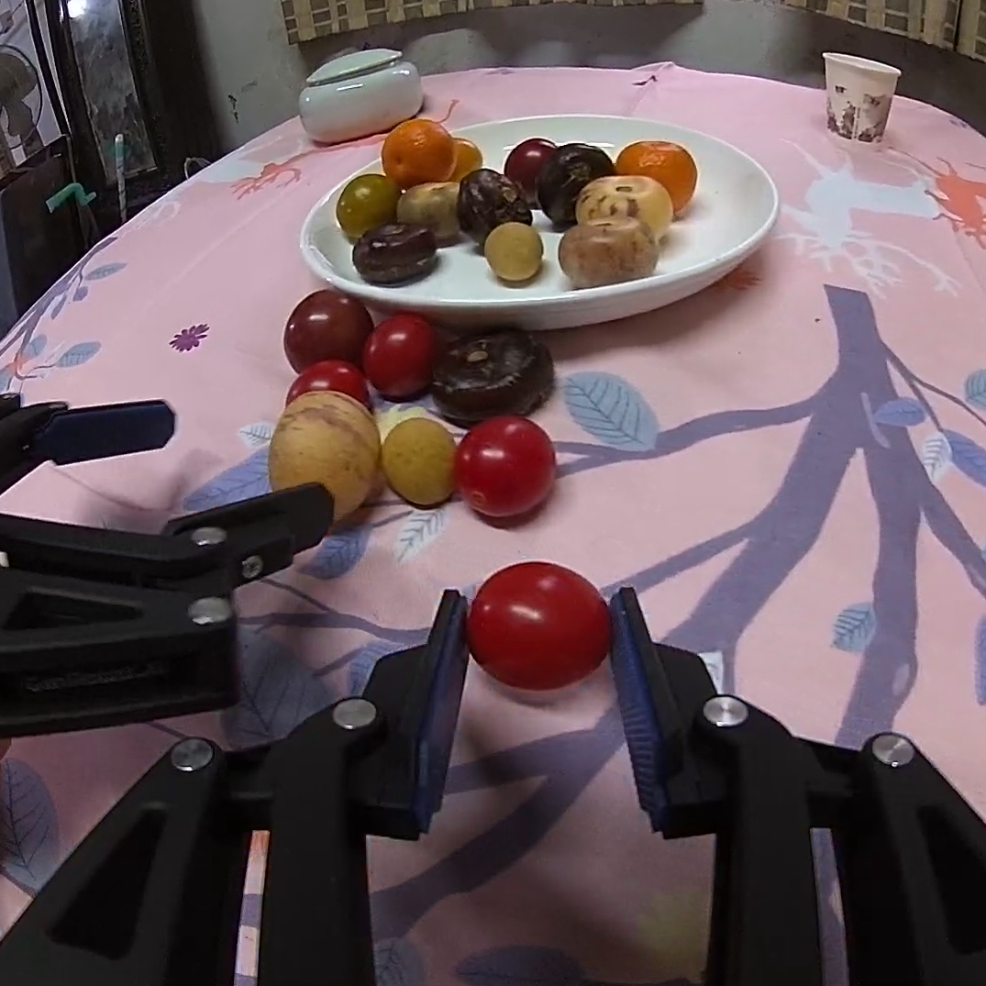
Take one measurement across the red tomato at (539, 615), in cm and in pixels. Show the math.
True span ~ 2.7 cm
Endpoints: (533, 689), (544, 563)
Span in the image = sqrt((544 - 533)**2 + (689 - 563)**2) = 126 px
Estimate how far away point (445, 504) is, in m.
0.18
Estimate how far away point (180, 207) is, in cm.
42.5
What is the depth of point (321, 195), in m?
0.38
